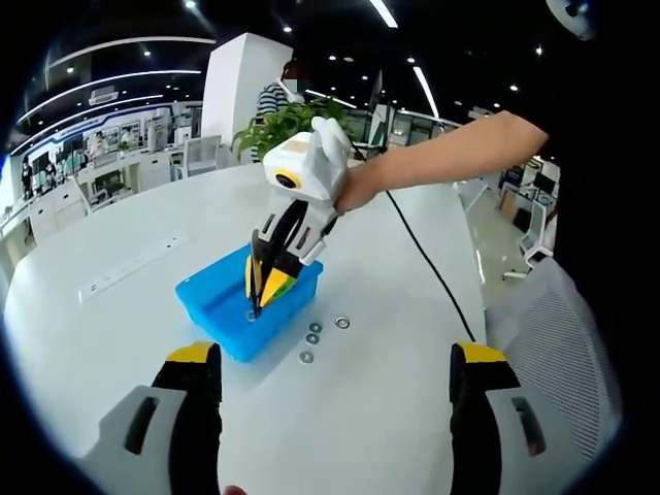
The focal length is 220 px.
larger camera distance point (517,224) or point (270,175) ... Point (517,224)
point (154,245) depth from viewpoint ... 34.8cm
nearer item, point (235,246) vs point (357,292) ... Point (357,292)
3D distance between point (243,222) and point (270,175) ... 32.7cm
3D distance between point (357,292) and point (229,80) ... 343.2cm
